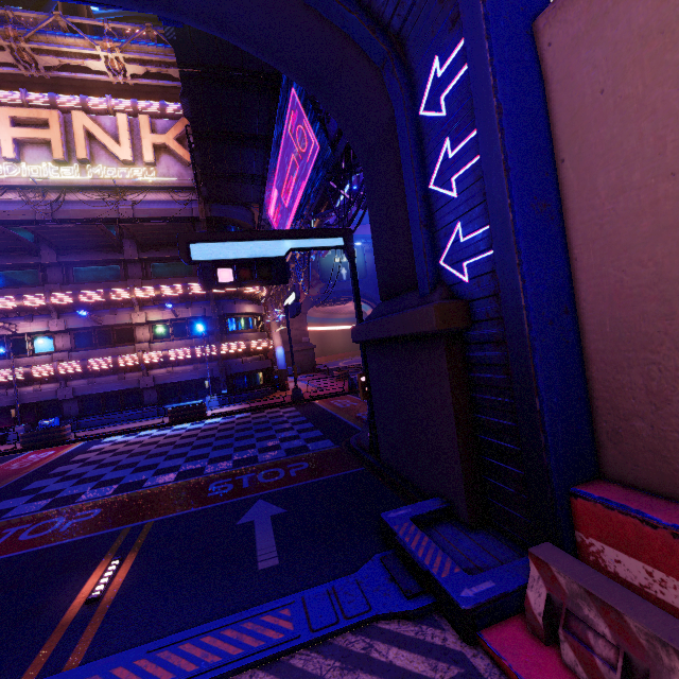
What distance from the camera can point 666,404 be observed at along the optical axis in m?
3.82

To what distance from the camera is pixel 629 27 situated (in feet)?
12.2

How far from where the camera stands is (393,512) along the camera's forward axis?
6.30 metres

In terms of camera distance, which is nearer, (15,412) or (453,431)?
(453,431)

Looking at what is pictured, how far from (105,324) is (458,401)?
26237 mm

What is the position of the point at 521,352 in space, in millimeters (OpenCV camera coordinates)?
(2424, 177, 4523)

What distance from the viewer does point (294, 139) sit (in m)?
15.8

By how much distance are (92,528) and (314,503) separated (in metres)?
5.47

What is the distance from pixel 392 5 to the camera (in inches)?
238

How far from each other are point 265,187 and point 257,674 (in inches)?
961

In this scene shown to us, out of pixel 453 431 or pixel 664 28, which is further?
pixel 453 431

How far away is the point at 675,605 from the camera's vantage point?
11.4 feet

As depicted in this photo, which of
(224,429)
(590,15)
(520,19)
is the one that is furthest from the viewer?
(224,429)

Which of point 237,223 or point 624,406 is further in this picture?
point 237,223

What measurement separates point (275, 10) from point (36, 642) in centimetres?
1219

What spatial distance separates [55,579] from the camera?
6.34 metres

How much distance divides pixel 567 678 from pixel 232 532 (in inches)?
237

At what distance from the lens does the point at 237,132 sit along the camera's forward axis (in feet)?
60.7

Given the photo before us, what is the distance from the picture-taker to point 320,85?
8664mm

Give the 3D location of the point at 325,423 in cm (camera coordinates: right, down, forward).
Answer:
(-69, 404, 1625)

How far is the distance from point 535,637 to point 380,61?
9.39 metres

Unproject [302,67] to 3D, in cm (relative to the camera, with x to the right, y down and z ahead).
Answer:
(-91, -677, 845)

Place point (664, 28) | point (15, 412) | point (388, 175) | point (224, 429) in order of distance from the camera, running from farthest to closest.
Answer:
point (15, 412) → point (224, 429) → point (388, 175) → point (664, 28)
